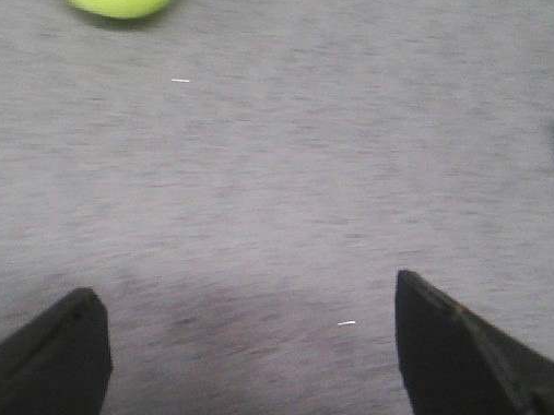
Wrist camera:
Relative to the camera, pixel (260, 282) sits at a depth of 244 millimeters.
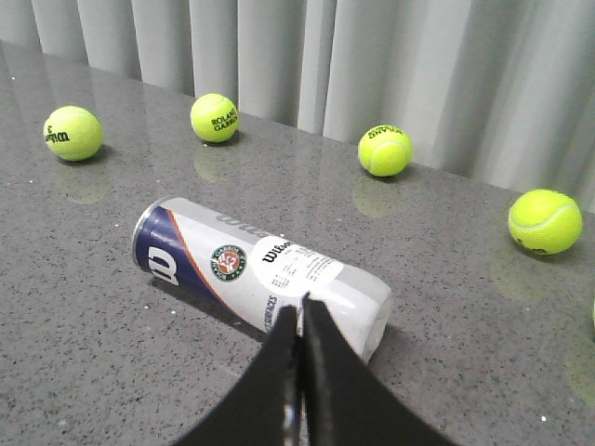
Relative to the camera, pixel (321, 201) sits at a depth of 550 millimeters.
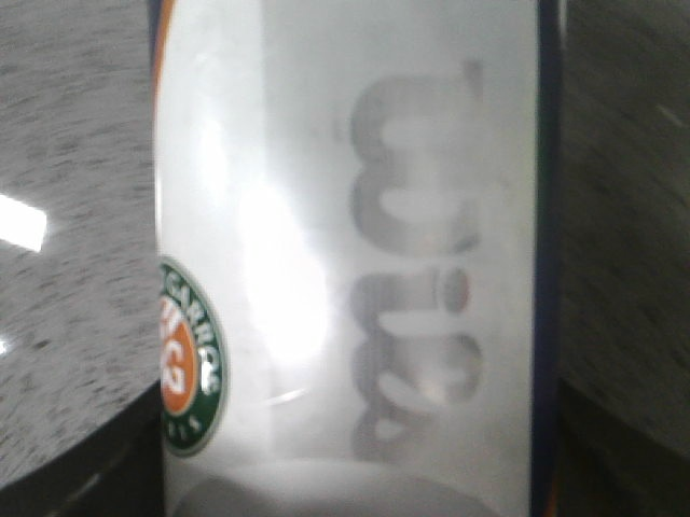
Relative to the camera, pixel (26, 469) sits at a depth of 215 millimeters.
